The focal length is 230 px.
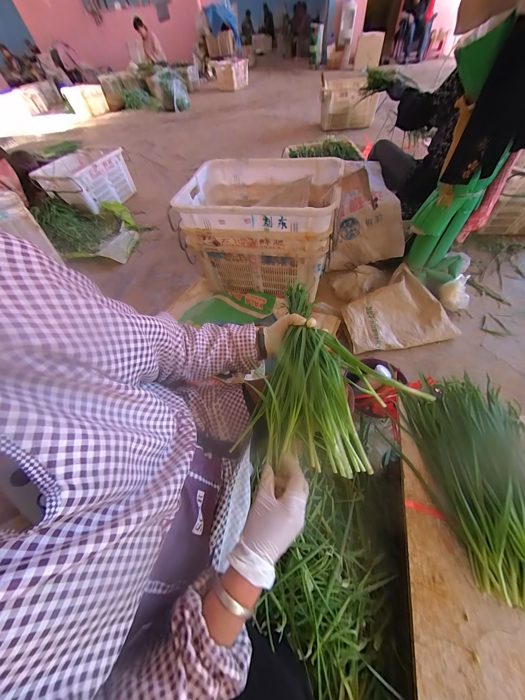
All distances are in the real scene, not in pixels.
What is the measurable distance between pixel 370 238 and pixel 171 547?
152.5cm

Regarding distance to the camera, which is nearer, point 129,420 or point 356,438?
point 129,420

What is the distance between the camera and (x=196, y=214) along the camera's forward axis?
2.923 feet

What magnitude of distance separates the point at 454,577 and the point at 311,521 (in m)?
0.262

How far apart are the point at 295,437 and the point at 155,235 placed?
77.34 inches

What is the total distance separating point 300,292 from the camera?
0.552m

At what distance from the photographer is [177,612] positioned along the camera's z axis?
256 millimetres

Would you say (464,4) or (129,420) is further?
(464,4)

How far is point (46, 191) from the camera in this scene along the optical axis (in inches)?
67.75

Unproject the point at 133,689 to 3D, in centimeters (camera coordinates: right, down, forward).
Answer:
(-12.4, 32.7, 21.8)

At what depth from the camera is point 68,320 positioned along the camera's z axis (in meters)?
0.190

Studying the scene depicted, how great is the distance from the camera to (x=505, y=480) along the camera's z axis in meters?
0.455

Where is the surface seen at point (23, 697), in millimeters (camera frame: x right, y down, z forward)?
(-163, 236, 154)

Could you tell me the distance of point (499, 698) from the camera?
0.342 m

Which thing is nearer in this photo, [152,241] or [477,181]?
[477,181]

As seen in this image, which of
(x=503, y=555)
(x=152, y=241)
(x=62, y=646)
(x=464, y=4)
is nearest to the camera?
(x=62, y=646)

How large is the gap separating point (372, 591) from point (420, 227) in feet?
4.292

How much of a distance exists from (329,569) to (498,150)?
1341 mm

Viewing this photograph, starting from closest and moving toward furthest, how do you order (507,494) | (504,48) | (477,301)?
(507,494)
(504,48)
(477,301)

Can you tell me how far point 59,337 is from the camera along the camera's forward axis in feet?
0.581

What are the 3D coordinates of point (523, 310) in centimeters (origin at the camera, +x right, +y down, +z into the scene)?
(135.5, -20.5, 117.1)

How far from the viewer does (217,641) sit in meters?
0.237

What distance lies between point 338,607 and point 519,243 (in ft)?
7.337
